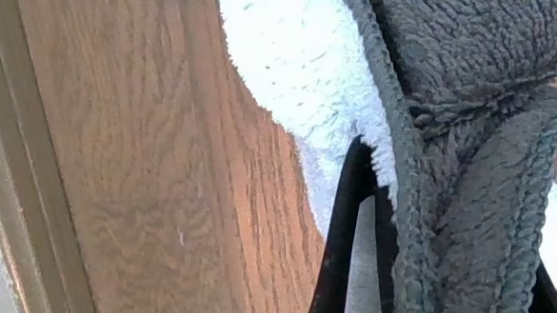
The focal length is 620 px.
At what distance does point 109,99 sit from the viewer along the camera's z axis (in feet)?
1.626

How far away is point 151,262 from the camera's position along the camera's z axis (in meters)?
0.550

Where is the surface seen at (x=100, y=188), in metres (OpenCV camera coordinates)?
(-0.142, 0.027, 0.527)

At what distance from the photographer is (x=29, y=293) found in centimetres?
49.6

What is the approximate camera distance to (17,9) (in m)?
0.473

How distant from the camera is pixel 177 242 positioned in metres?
0.539

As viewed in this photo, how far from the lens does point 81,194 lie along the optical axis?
53.1cm

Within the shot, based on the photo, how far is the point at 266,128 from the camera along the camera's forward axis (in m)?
0.489

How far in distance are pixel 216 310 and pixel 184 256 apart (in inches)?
2.40

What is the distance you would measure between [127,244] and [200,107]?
14.2 cm

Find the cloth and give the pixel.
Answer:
[495,17]

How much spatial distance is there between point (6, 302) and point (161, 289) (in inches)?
4.93

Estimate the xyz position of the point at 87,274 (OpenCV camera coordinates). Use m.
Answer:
(-0.164, 0.104, 0.563)

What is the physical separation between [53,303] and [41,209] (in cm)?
7.6

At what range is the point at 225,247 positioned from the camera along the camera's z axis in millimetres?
536
